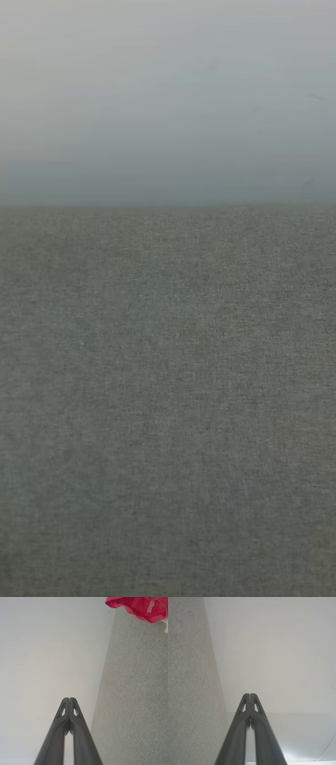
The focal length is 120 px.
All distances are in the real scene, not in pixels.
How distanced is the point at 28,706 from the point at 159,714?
654 mm

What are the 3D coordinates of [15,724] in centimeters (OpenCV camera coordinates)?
(-43.7, 28.1, 68.6)

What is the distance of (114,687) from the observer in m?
0.295

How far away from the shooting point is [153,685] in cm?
17.7

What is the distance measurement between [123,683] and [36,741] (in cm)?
80.8

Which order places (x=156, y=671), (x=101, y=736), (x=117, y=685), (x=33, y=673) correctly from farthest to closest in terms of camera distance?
1. (x=33, y=673)
2. (x=101, y=736)
3. (x=117, y=685)
4. (x=156, y=671)

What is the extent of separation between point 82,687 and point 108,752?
0.383 m

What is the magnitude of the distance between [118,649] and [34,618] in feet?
1.296

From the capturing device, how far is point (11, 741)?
0.745 meters

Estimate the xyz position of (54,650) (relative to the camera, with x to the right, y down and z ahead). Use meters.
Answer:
(-0.143, -0.149, 0.545)

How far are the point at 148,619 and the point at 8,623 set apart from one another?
20.73 inches

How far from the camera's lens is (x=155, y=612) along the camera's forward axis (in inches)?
6.15

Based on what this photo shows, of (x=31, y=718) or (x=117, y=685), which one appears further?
(x=31, y=718)

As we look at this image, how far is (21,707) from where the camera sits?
63.8 cm

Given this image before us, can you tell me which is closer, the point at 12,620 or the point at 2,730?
the point at 12,620

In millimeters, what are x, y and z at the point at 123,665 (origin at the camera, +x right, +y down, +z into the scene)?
(83, -32, 256)

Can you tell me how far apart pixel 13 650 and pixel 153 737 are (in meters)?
0.583

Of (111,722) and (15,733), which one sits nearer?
(111,722)

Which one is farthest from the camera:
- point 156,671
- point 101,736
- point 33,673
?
point 33,673

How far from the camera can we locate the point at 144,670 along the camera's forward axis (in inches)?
7.70

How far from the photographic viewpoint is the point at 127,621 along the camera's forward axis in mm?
249

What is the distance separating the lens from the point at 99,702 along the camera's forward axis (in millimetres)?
409

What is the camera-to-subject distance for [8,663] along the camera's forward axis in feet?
1.698
